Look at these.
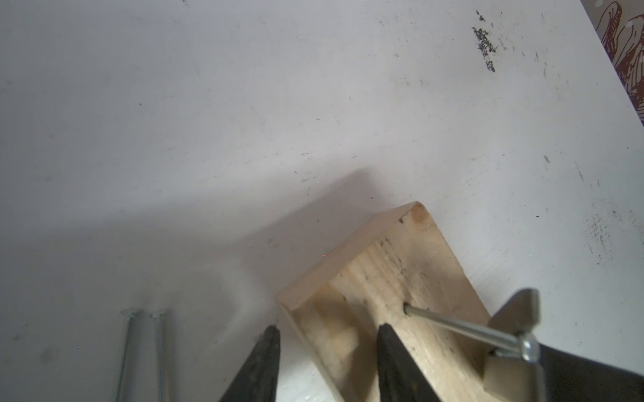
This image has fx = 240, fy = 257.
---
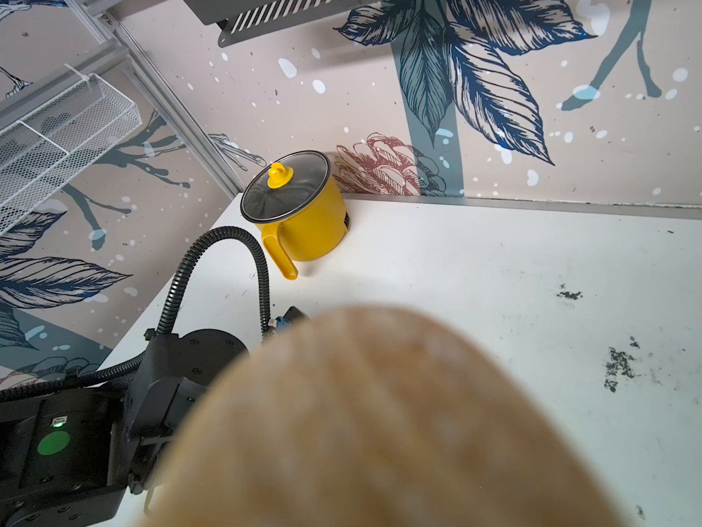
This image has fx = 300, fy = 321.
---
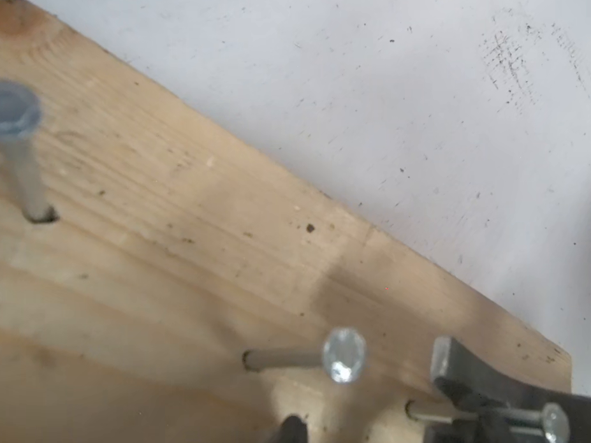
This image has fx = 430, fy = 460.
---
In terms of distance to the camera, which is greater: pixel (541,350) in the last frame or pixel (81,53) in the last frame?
pixel (541,350) in the last frame
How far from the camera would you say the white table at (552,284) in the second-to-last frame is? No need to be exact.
39 cm
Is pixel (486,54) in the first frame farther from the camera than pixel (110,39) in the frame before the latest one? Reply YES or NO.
NO
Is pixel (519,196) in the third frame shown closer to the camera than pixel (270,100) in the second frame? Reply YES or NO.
YES
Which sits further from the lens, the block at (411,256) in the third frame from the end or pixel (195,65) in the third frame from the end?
pixel (195,65) in the third frame from the end
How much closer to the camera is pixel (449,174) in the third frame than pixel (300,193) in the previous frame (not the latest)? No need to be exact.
30 cm
